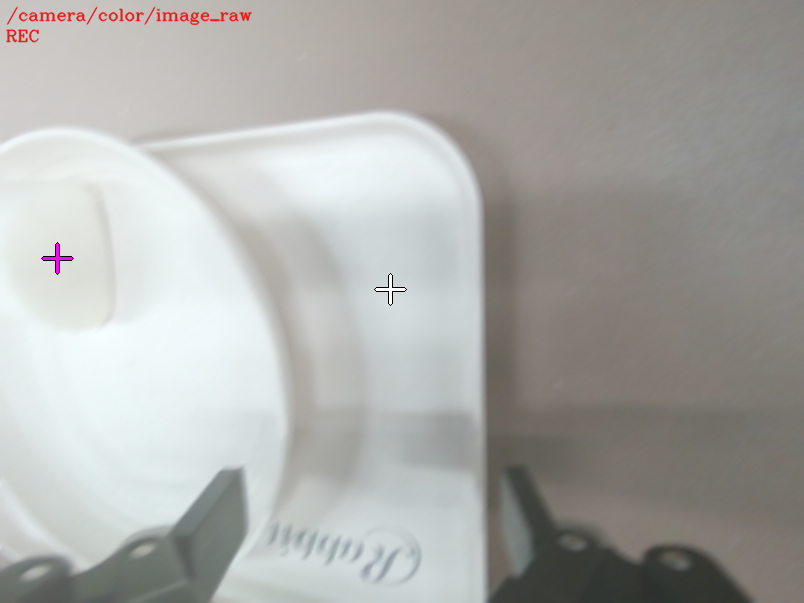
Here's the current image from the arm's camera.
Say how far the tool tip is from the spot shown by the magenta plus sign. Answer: 15.6 cm
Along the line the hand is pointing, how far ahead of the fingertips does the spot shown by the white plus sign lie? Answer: 1.9 cm
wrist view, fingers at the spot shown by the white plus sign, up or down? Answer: up
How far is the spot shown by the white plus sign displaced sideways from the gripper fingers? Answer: 0.6 cm right
